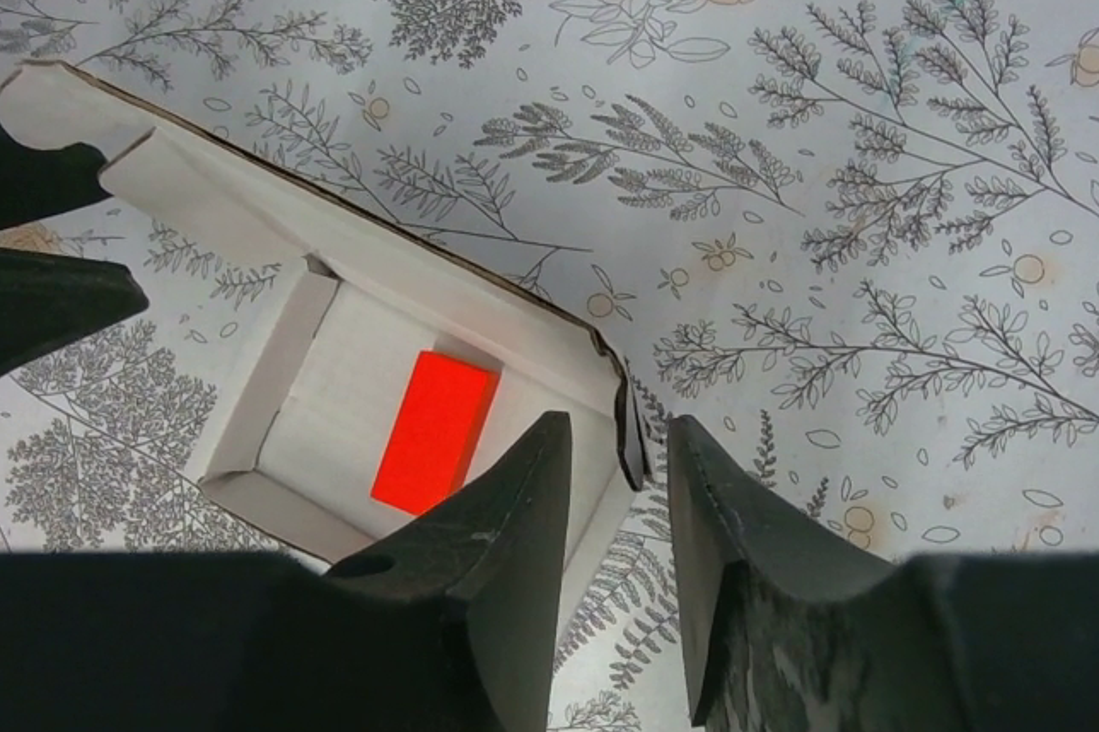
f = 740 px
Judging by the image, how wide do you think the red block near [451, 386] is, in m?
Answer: 0.026 m
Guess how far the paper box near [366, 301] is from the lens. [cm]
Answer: 25.7 cm
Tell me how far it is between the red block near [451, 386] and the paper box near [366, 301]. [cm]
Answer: 5.0 cm
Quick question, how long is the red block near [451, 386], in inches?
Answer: 2.0 in
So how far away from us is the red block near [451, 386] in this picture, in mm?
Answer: 235 mm
